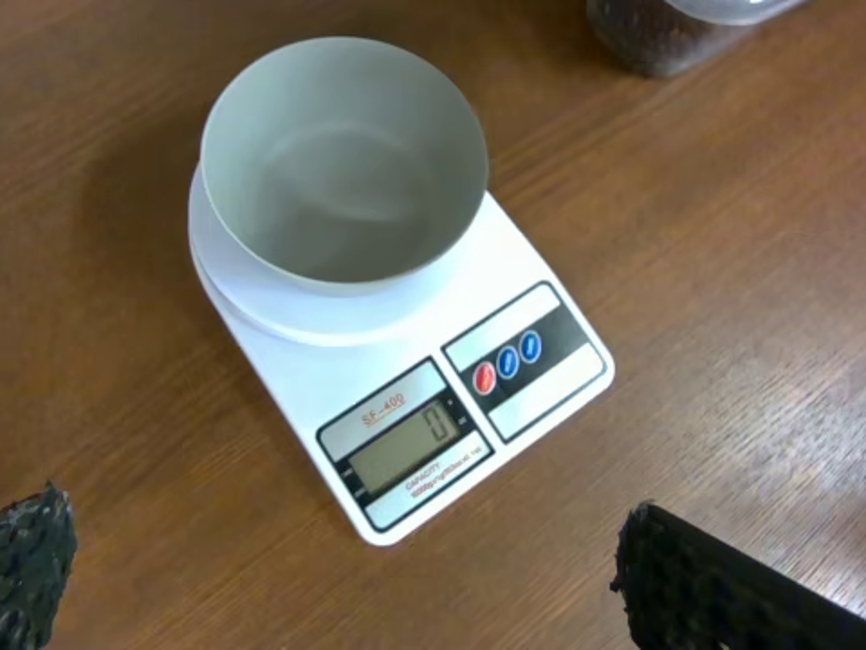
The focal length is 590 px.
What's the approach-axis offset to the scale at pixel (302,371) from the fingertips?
That'd be 170 millimeters.
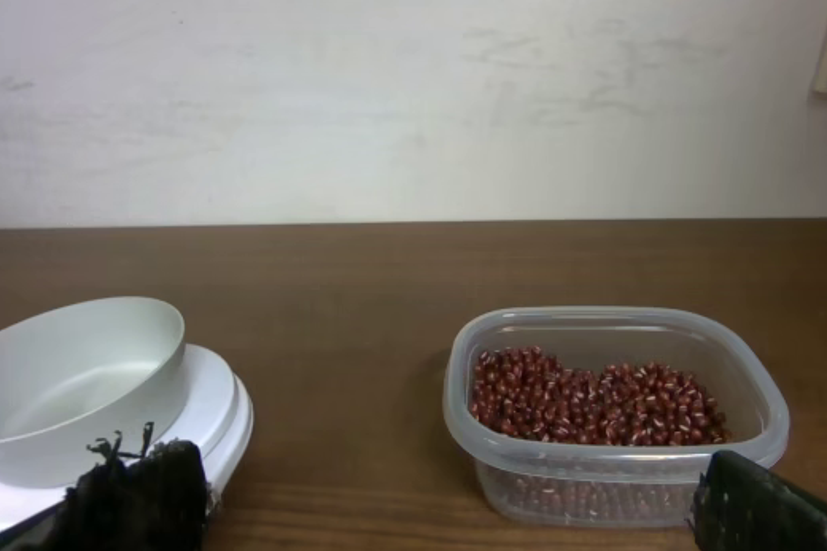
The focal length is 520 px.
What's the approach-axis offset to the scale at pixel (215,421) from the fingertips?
That'd be 163 millimeters.
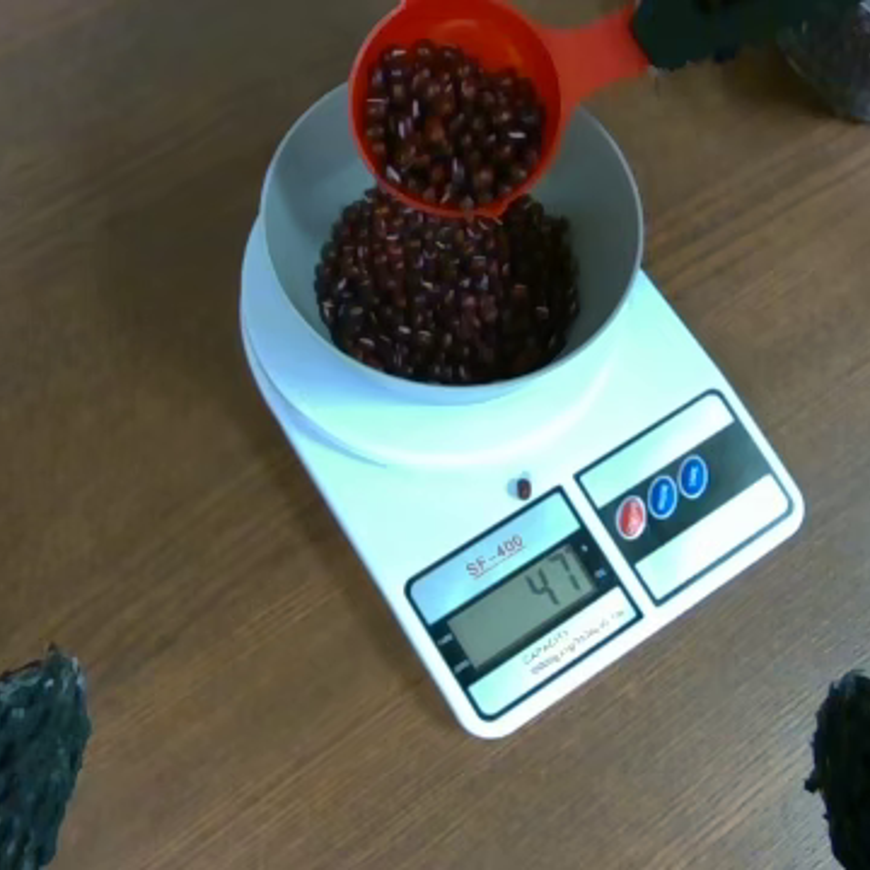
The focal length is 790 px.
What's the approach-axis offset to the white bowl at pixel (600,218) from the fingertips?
That'd be 203 millimeters.
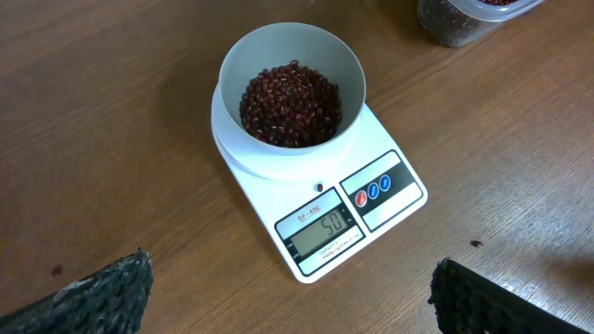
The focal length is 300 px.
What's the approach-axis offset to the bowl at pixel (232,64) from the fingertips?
That'd be 197 millimeters.
